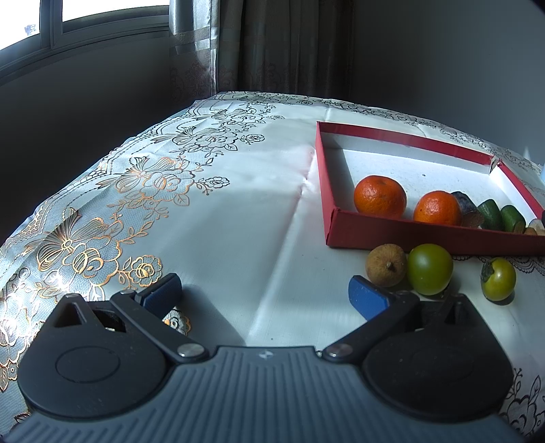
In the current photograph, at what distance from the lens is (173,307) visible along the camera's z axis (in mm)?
139

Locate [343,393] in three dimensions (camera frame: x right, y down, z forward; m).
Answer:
(0.017, 0.039, 0.044)

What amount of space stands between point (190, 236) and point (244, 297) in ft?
0.225

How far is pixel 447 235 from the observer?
155 mm

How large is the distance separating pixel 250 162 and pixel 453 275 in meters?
0.235

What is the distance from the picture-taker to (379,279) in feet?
0.471

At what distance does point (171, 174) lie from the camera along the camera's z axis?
0.257 metres

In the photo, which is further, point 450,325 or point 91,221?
point 91,221

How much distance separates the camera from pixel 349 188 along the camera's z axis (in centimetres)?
24.1

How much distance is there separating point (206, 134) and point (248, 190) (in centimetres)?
16.4

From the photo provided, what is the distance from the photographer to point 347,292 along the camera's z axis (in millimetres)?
151

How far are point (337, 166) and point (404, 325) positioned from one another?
224mm

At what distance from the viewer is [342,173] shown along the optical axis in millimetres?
264

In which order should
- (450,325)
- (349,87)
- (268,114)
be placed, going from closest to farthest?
(450,325)
(268,114)
(349,87)

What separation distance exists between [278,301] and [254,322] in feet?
0.066

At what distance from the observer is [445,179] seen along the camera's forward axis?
268 mm

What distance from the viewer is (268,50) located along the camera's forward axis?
66.7cm

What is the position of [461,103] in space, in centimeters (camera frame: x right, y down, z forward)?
(91.1, -52.4, 82.7)

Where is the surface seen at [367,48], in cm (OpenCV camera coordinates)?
(50.9, -83.5, 99.0)

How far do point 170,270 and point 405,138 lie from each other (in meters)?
0.320

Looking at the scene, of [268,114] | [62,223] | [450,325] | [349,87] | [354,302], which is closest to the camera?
[450,325]

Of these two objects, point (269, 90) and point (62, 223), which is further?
point (269, 90)

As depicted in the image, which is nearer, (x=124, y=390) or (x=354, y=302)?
(x=124, y=390)
